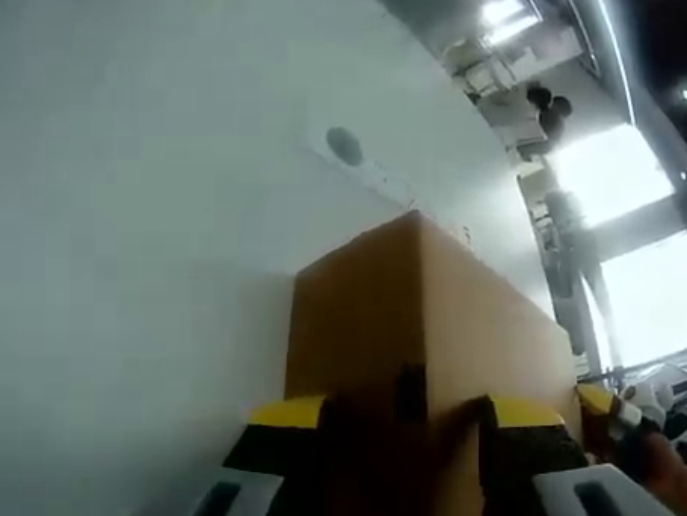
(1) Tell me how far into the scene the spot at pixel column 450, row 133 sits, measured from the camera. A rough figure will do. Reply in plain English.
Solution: Its depth is about 21 in.
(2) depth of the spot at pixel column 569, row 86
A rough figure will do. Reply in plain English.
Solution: I'd say 151 in.
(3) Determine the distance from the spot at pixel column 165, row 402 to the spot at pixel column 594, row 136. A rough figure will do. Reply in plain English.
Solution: I'd say 224 in.
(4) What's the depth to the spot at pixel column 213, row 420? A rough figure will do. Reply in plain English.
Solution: It's about 5 in away.
